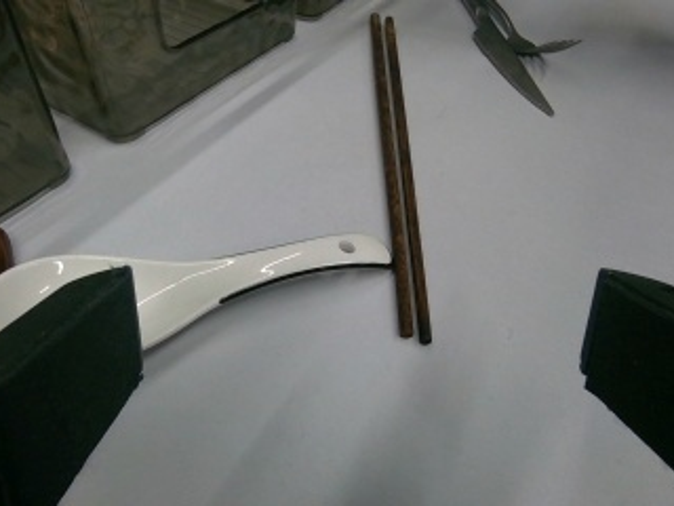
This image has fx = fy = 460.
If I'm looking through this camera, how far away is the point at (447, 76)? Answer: 0.284 m
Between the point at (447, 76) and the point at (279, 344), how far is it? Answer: 0.209 m
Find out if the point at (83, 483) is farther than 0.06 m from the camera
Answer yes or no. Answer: Yes
